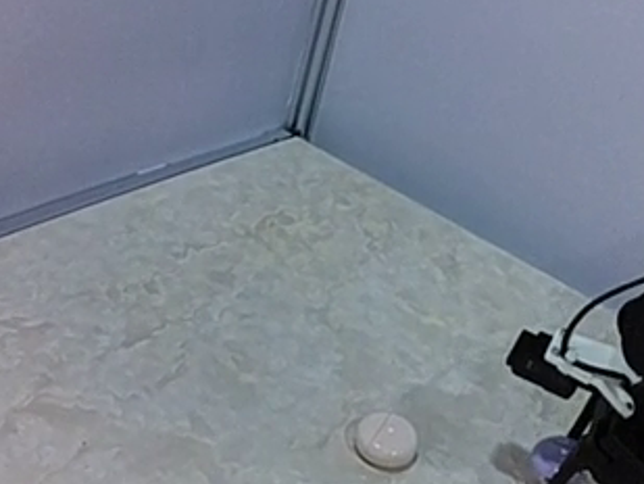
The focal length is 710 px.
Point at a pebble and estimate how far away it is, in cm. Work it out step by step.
Location: (386, 439)
Edges: (349, 442), (417, 442)
Span in pixels = 417 - 349 = 68 px
True span: about 5.2 cm
Depth = focal length * true span / span in pixels = 710 * 5.2 / 68 = 54.3 cm
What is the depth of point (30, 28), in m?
0.572
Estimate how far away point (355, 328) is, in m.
0.647
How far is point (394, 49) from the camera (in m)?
0.937
